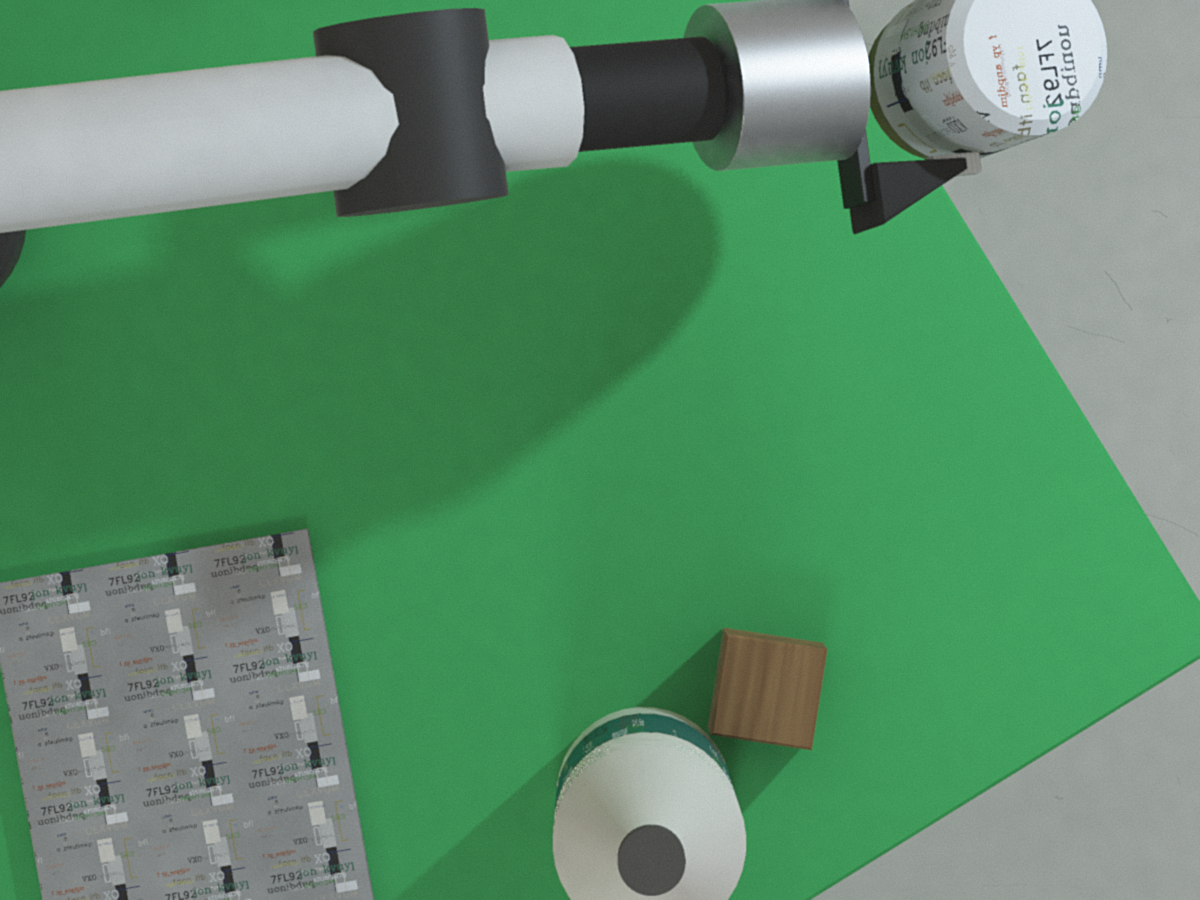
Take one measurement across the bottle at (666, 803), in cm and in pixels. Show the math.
True size ≈ 8.3 cm
Edges: (555, 803), (738, 803)
Size in the image = 738 − 555 = 183 px
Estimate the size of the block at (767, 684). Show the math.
True size ≈ 5.2 cm
Edges: (759, 741), (775, 636)
Size in the image = √((775 − 759)² + (741 − 636)²) = 106 px
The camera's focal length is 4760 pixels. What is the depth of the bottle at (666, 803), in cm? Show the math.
Distance from the camera = focal length × true size / size in the image = 4760 × 8.3 / 183 = 215.9 cm
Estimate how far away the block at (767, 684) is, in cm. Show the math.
Distance from the camera = focal length × true size / size in the image = 4760 × 5.2 / 106 = 233.5 cm
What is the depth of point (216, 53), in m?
2.38
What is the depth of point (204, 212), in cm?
238.7
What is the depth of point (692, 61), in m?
2.10
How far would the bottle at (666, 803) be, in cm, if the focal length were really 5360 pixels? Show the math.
Distance from the camera = focal length × true size / size in the image = 5360 × 8.3 / 183 = 243.1 cm
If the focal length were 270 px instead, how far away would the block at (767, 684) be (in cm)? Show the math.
Distance from the camera = focal length × true size / size in the image = 270 × 5.2 / 106 = 13.2 cm
